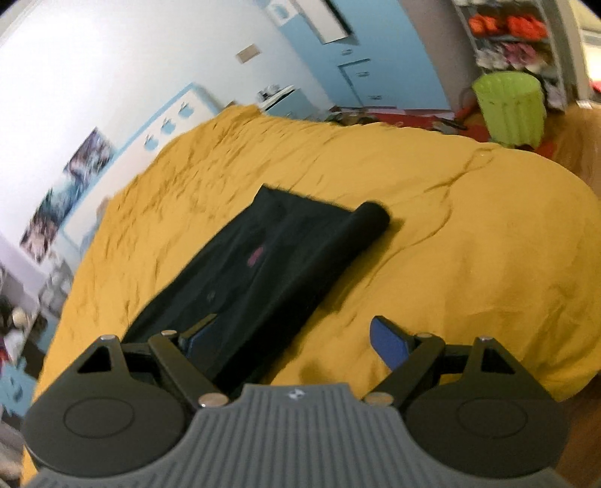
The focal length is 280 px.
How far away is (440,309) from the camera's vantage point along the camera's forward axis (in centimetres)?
14.3

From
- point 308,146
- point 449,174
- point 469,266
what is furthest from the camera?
point 308,146

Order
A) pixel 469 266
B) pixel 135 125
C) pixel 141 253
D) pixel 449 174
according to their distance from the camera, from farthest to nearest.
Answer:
pixel 135 125, pixel 141 253, pixel 449 174, pixel 469 266

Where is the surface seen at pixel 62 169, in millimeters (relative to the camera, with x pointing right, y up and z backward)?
(-1685, 594, -1419)

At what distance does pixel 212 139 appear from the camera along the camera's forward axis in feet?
3.979

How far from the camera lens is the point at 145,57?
1321 mm

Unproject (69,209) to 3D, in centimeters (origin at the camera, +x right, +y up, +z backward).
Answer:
(-168.2, 31.2, -155.6)

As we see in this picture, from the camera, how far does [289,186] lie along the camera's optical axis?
0.432 meters

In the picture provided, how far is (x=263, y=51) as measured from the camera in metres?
1.585

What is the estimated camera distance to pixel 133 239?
1.048 metres

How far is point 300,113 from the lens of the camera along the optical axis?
1513 millimetres

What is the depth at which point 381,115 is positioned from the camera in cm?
158.2

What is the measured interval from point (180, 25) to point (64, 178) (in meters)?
1.344

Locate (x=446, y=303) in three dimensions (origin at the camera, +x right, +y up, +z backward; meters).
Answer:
(0.086, -0.030, -0.143)

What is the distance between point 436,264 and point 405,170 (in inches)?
5.85

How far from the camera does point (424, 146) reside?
29.6 centimetres

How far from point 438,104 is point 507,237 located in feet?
4.340

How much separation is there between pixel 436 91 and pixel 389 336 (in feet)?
4.528

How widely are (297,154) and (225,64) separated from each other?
1581 mm

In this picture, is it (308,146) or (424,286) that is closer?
(424,286)

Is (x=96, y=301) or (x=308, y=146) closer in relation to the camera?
(x=308, y=146)

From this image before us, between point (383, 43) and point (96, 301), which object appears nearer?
point (96, 301)

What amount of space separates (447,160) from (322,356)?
0.228m
